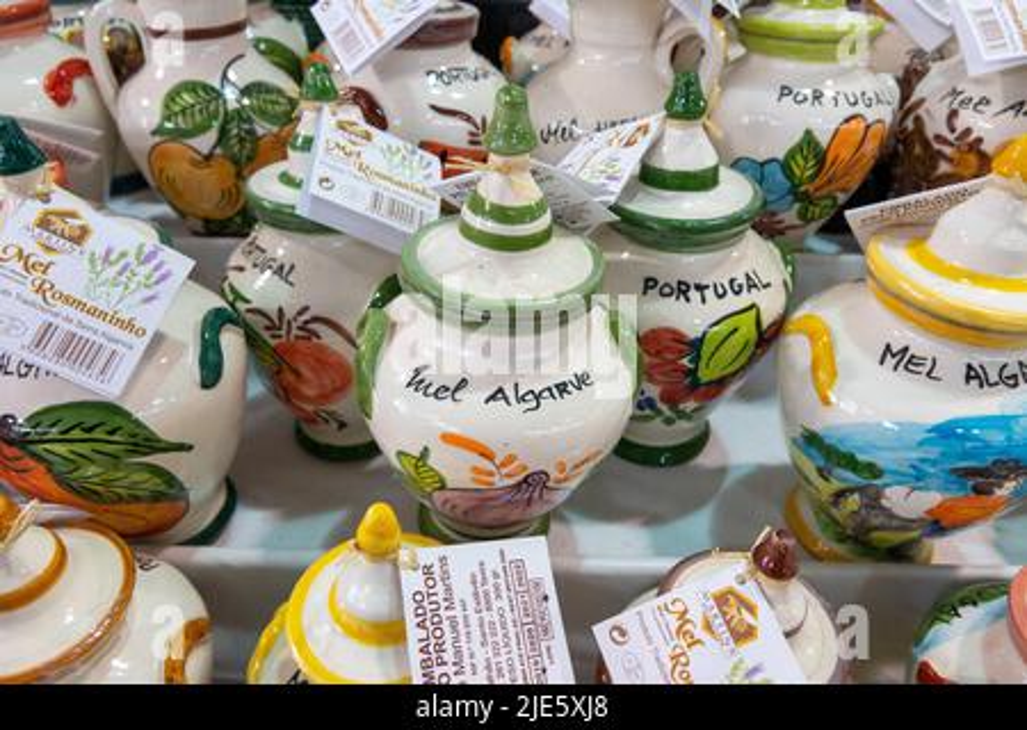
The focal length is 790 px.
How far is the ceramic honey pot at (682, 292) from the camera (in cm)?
31.1
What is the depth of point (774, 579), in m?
0.225
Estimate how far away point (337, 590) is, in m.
0.217
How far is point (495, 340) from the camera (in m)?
0.253
